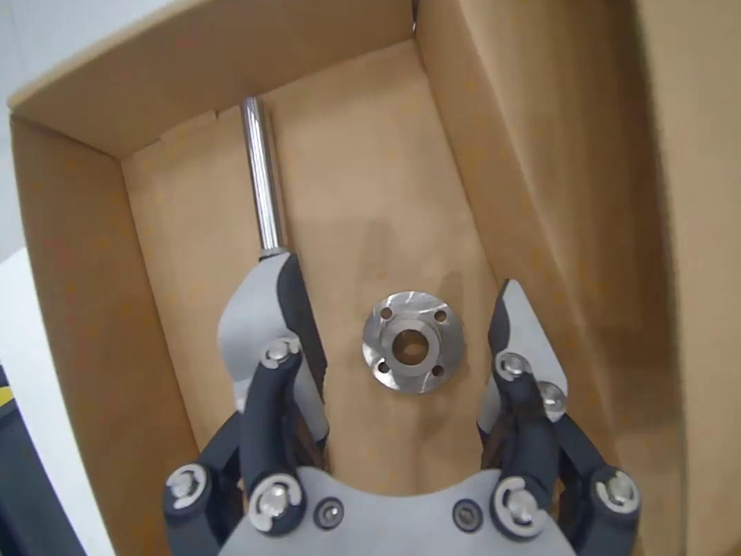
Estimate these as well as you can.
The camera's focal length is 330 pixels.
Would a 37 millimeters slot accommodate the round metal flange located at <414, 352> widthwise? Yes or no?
No

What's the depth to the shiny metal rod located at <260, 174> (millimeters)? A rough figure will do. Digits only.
180

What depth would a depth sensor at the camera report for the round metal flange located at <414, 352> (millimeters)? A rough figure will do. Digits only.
184

